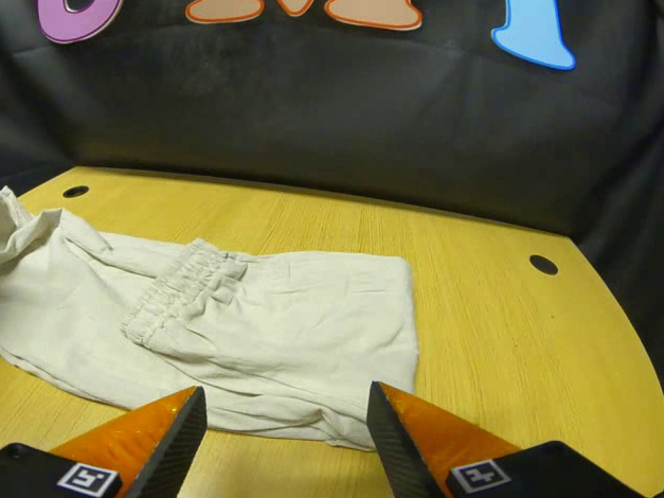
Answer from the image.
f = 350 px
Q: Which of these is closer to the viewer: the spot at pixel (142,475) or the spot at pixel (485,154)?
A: The spot at pixel (142,475).
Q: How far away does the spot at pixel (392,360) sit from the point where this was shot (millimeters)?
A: ~268mm.
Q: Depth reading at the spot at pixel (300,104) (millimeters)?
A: ~510mm.
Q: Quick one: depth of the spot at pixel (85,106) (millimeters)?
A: ~503mm.
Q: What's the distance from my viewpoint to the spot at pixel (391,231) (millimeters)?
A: ~536mm.
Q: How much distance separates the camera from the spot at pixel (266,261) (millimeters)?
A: ~371mm.
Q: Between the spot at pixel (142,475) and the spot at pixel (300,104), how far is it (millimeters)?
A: ~563mm.
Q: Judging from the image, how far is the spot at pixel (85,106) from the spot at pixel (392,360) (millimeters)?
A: ~746mm.
